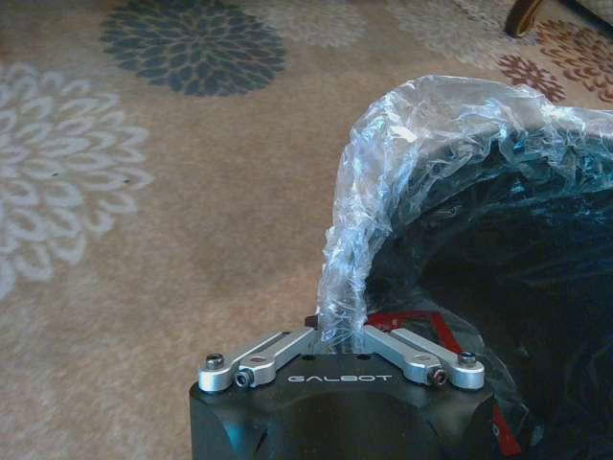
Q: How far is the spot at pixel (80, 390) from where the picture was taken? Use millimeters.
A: The range from the camera to the spot at pixel (80, 390) is 400 millimeters.
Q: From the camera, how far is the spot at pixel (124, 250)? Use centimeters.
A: The spot at pixel (124, 250) is at a depth of 49.9 centimeters.
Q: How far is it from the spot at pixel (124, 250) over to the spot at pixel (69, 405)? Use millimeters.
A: The distance separating the spot at pixel (124, 250) and the spot at pixel (69, 405) is roughly 192 millimeters.
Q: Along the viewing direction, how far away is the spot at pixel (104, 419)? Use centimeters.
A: Relative to the camera, the spot at pixel (104, 419) sits at a depth of 39.1 centimeters.
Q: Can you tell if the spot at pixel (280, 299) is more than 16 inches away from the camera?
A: Yes.
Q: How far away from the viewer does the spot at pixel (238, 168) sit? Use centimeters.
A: In this image, the depth of the spot at pixel (238, 168) is roughly 62.7 centimeters.
